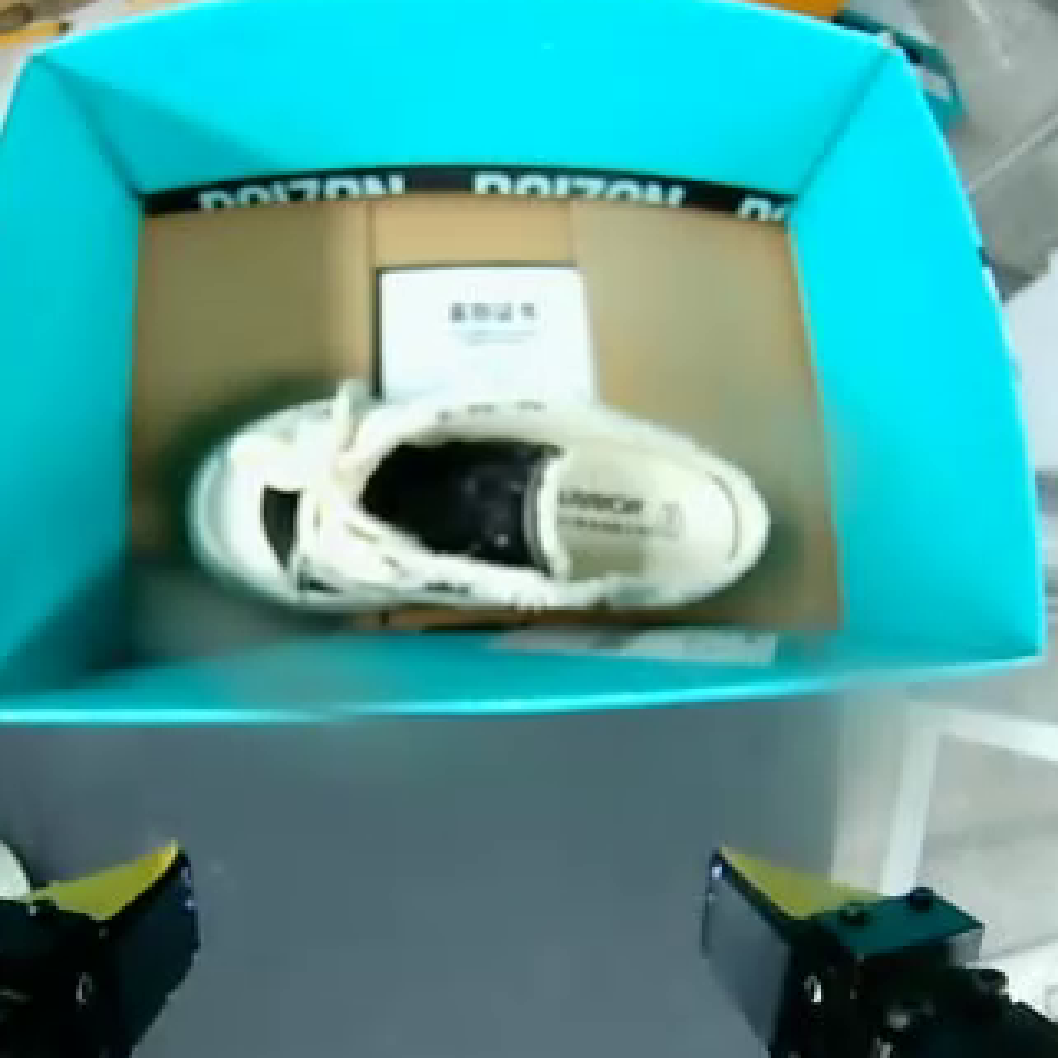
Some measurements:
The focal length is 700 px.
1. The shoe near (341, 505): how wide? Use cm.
7.8cm wide.
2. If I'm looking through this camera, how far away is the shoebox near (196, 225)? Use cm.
33.5cm from the camera.
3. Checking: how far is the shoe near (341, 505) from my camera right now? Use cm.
Approximately 26.3cm.
